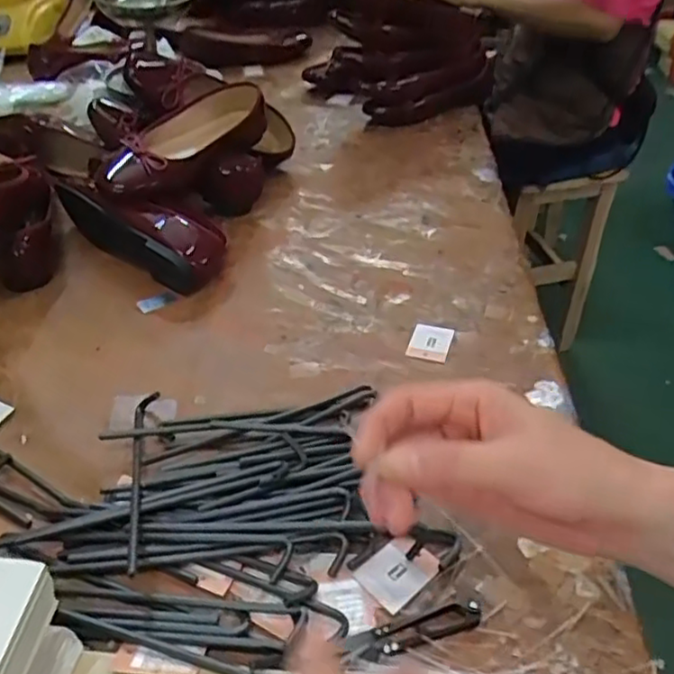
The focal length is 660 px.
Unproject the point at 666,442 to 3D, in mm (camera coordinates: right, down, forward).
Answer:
(816, 262, 1654)

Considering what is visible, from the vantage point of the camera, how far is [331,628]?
41.1 centimetres

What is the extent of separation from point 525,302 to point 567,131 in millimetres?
644

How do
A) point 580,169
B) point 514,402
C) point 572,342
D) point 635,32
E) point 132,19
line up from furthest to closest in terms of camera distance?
point 572,342
point 580,169
point 635,32
point 132,19
point 514,402

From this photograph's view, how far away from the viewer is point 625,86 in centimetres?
115.8

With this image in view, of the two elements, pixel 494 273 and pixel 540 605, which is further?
pixel 494 273

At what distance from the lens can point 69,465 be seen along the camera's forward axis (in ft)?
1.75

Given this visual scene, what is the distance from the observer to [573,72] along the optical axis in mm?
1099

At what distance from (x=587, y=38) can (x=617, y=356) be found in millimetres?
907

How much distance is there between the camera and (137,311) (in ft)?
2.20

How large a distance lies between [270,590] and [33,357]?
343 millimetres

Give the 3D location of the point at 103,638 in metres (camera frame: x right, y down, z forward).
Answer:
(-0.143, 0.184, 0.403)

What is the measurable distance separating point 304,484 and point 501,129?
2.954ft

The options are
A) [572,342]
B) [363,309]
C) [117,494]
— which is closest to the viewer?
[117,494]

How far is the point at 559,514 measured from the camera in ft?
0.94

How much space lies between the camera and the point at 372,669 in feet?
1.27

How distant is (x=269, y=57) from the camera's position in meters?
1.10

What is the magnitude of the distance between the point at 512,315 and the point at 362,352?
164mm

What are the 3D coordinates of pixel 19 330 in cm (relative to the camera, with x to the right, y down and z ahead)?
(-31.7, -0.7, 65.0)

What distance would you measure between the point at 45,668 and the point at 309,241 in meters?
0.52

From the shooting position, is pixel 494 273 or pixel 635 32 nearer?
pixel 494 273

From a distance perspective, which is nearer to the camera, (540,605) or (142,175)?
(540,605)

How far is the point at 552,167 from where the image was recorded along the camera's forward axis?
1253mm
